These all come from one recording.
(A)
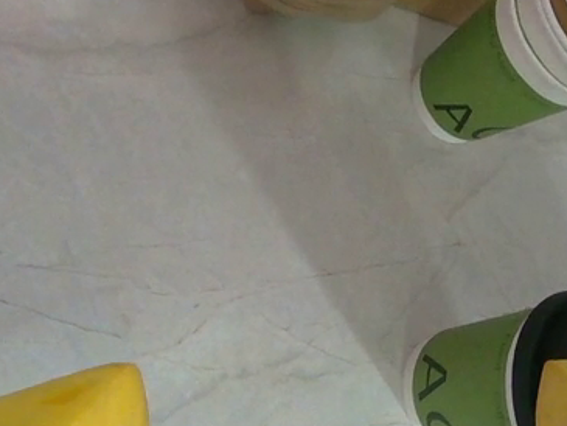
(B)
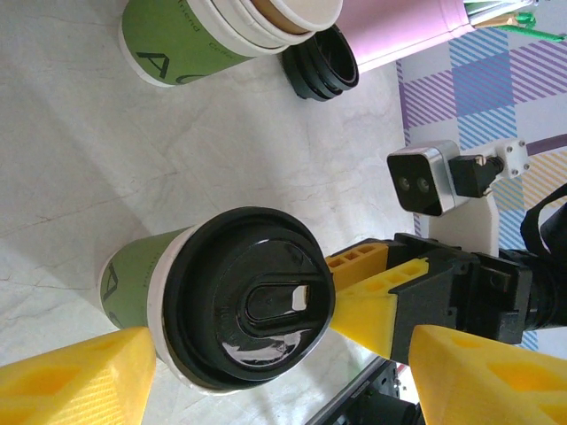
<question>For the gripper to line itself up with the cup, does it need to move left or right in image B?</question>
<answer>left</answer>
